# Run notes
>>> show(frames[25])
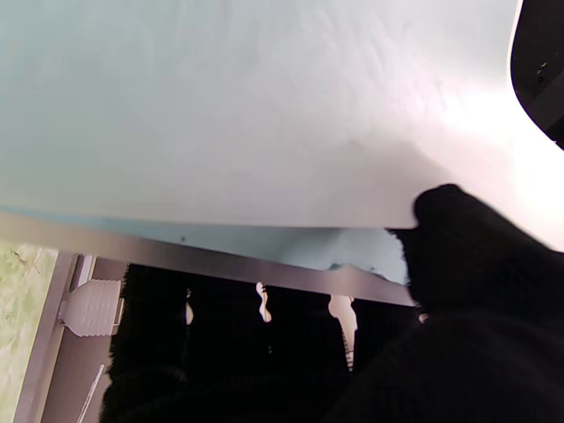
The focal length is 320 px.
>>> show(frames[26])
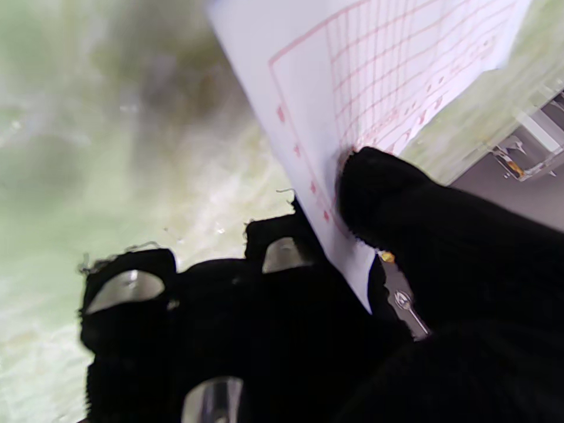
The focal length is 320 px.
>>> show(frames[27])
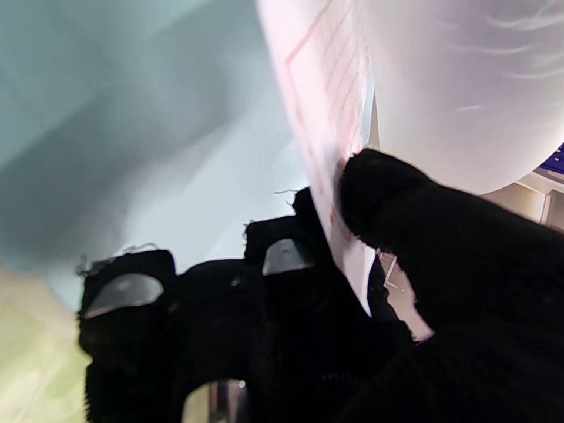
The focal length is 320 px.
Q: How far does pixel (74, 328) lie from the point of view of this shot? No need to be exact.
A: 11 cm or so.
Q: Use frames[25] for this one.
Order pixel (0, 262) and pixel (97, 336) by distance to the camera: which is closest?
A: Looks like pixel (0, 262).
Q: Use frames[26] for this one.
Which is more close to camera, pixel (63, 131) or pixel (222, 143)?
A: Should be pixel (63, 131).
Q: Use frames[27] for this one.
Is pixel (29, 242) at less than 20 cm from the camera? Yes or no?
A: Yes
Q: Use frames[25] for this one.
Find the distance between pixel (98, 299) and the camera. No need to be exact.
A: Somewhere near 60 cm.
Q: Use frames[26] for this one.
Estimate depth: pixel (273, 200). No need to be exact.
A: Depth: 18 cm.
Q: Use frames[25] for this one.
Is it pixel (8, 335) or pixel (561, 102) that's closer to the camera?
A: Going with pixel (8, 335).
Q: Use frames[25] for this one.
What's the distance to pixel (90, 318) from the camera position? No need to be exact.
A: About 58 cm from the camera.
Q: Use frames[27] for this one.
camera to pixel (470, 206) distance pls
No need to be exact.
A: 6 cm.
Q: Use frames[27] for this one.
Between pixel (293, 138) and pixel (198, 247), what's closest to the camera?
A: Looks like pixel (198, 247).
